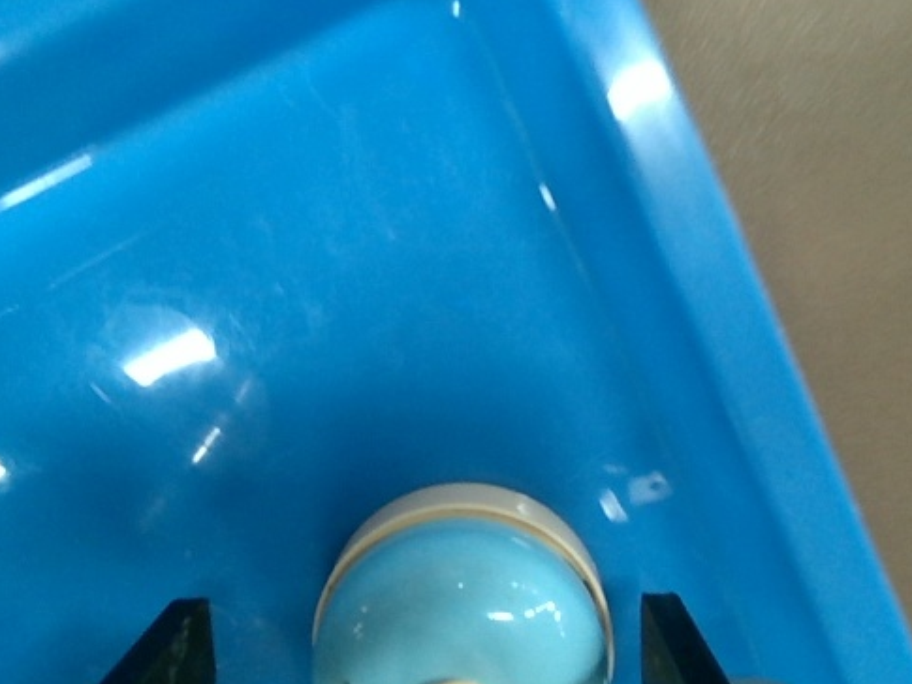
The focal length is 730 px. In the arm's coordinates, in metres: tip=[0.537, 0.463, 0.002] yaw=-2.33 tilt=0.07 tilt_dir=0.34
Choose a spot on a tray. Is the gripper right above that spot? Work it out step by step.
Tray: at (292, 209)
Going straight down, the gripper lands at: (426, 609)
Error right in the image: about -0.027 m
Error up in the image: about 0.090 m
Image right, in the arm's axes = (cos(yaw), sin(yaw)) = (cos(-2.33), sin(-2.33)) = (-0.688, -0.725)
Image up, in the arm's axes = (-sin(yaw), cos(yaw)) = (0.725, -0.688)
Move = error right * image right + error up * image up = -0.027 * (-0.688, -0.725) + 0.090 * (0.725, -0.688) = (0.084, -0.042) m
Target = tip + move = (0.537, 0.463) + (0.084, -0.042) = (0.621, 0.421) m
Length of the move = sqrt(0.084^2 + (-0.042)^2) = 0.094 m
Lined up (within 0.02 m)? 0.094 >= 0.02, so no
